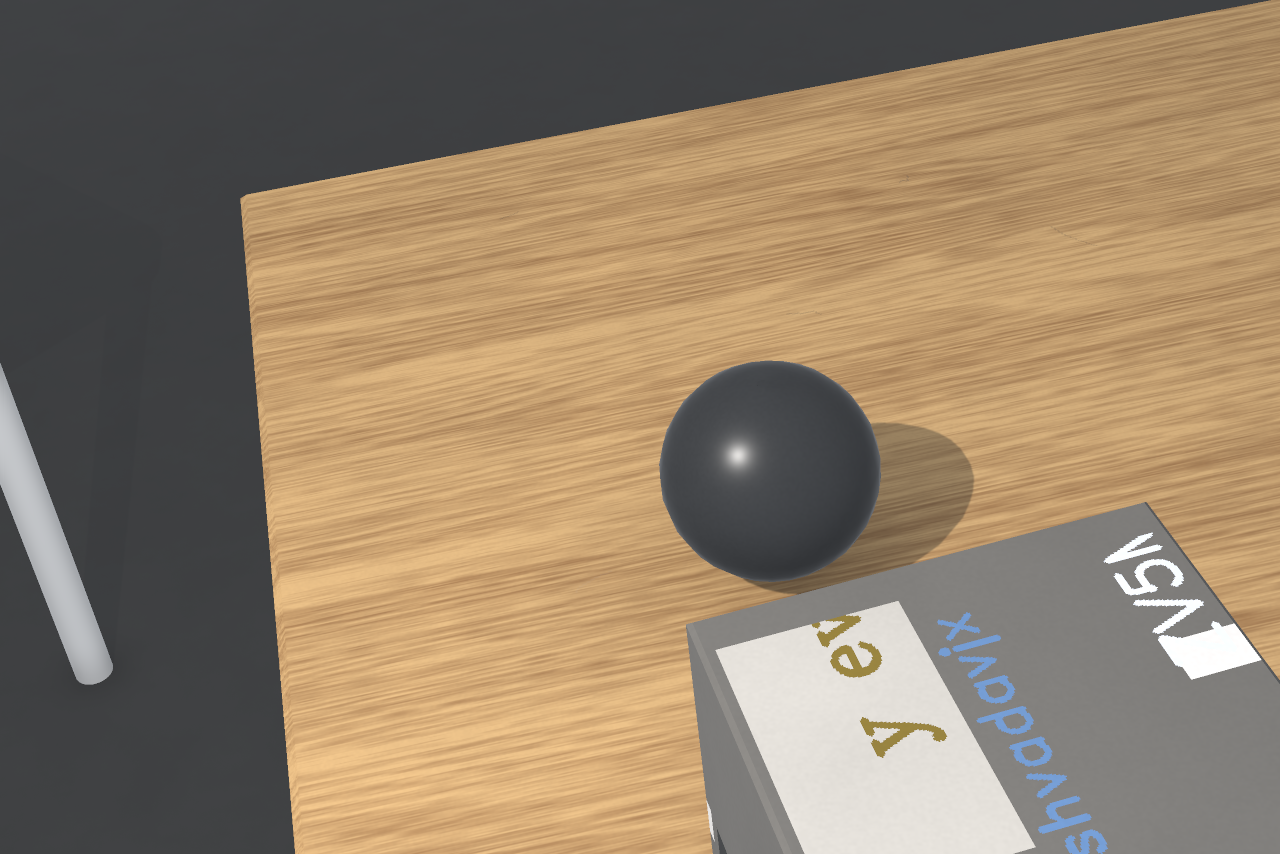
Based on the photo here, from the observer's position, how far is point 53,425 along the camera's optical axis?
1746mm

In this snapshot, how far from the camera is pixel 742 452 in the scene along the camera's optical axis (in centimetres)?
37.0

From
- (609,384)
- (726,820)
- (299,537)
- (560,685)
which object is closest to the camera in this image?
(726,820)

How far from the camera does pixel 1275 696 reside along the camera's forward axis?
0.857 ft

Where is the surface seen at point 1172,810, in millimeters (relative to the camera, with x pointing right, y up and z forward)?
(66, -47, 248)

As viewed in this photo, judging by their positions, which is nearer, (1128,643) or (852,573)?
(1128,643)

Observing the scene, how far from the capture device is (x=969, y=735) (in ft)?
0.86

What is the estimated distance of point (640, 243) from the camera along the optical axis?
495mm

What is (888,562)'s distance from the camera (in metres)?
0.40

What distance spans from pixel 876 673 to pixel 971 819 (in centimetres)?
2.8

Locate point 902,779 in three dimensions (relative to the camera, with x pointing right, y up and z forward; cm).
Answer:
(3.4, -4.5, 25.7)

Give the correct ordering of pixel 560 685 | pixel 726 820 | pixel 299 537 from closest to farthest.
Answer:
1. pixel 726 820
2. pixel 560 685
3. pixel 299 537

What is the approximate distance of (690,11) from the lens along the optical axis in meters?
2.23

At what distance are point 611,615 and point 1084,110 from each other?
0.701 feet

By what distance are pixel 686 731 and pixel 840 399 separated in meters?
0.07

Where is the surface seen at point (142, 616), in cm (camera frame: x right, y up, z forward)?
(-38.2, -14.5, 154.3)

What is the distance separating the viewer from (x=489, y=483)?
0.43 metres

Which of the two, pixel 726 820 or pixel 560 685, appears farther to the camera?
pixel 560 685

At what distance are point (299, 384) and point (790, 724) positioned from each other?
0.743ft

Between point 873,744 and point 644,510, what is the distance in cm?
16.0

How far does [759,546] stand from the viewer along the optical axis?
1.227ft

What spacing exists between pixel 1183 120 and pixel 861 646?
28.4 centimetres

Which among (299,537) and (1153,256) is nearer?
(299,537)
